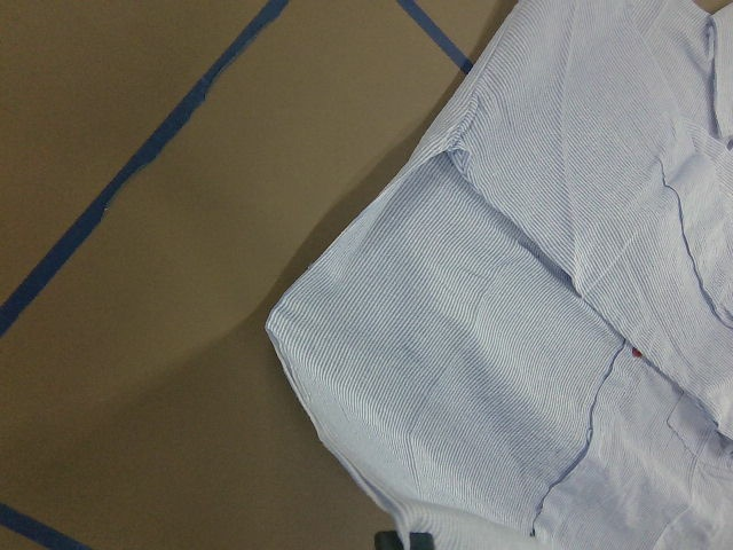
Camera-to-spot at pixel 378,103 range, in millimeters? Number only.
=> 358
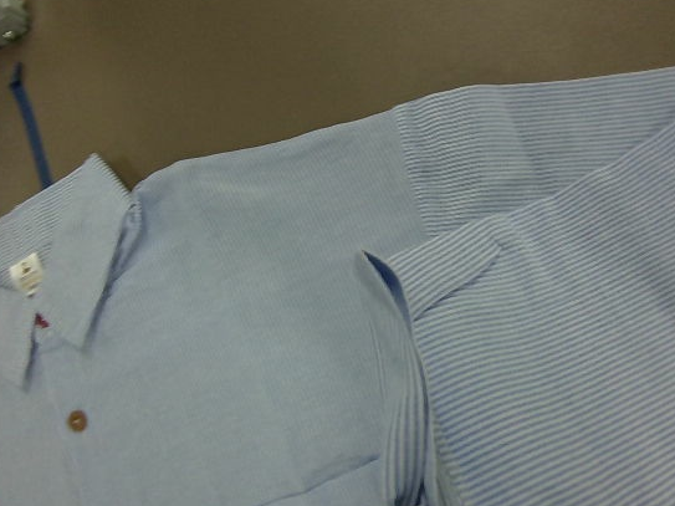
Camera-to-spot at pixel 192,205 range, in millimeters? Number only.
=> 349
